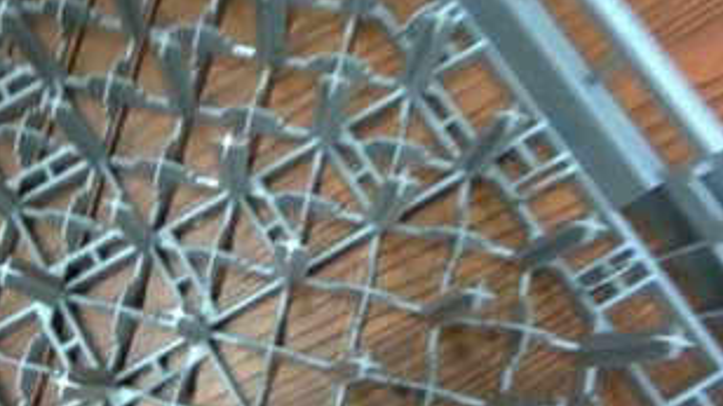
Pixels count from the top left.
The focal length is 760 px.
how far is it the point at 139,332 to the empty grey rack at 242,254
0.065 metres

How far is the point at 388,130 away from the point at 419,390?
0.132 metres

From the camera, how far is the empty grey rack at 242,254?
0.382 metres

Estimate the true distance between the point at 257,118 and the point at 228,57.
0.041 metres

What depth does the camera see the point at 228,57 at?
0.405 metres

